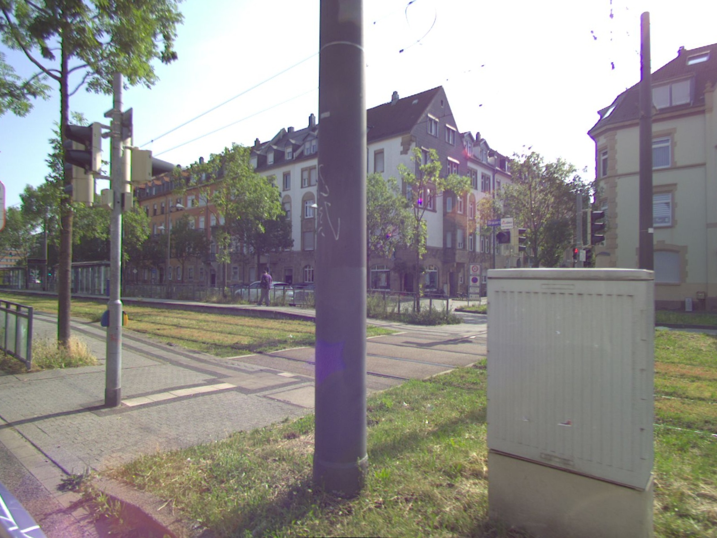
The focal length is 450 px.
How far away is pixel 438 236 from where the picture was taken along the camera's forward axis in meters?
44.6

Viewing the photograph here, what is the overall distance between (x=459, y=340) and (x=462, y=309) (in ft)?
50.7

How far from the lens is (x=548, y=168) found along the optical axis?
24.0 meters

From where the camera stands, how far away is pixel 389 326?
15025 millimetres

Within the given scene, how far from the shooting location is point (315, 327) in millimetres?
14959

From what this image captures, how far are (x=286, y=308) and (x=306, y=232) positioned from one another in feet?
97.1

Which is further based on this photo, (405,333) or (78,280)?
(78,280)

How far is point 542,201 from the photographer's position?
24.3 meters

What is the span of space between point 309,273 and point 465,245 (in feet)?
59.5

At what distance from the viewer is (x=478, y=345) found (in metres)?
11.0

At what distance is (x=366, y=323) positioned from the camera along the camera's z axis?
50.6 feet

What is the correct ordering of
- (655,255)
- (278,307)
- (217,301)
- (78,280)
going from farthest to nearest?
(78,280) > (217,301) > (278,307) > (655,255)

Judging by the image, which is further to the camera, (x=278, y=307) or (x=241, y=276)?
(x=241, y=276)

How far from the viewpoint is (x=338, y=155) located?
268 centimetres

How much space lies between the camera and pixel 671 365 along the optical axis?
8246 millimetres

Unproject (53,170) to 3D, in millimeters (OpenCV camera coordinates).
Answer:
(-5198, -1627, 7495)

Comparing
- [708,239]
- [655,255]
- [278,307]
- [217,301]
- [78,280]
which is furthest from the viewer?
[78,280]

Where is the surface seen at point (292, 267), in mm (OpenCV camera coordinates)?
(-7542, -140, 51187)

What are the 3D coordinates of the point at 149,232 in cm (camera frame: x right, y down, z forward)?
(-1596, -274, 3377)

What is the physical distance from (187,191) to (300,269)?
27.5 m

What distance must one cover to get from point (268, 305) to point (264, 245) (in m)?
18.7

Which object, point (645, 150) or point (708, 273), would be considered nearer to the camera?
point (645, 150)

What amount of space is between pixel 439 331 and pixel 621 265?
1173cm
